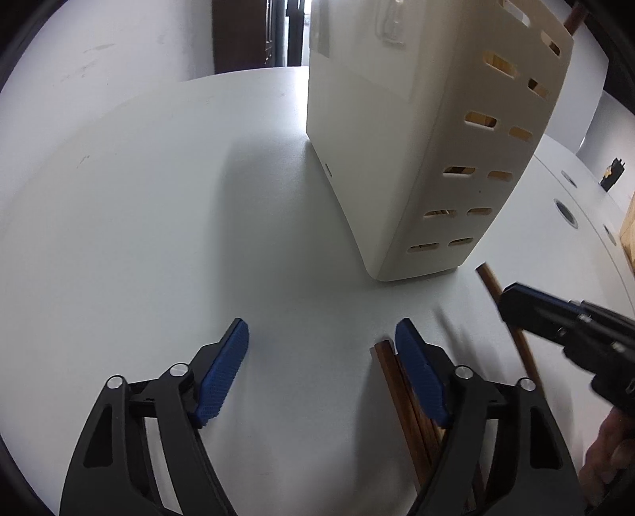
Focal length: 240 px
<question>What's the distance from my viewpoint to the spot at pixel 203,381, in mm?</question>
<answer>68 mm.</answer>
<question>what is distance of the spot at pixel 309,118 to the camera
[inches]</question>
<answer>7.6 in.</answer>
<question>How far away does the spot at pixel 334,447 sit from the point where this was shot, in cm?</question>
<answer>8.0 cm.</answer>
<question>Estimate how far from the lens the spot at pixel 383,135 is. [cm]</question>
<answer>8.7 cm.</answer>
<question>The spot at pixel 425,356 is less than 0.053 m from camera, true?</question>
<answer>No.</answer>
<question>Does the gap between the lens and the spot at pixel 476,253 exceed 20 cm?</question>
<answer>No.</answer>
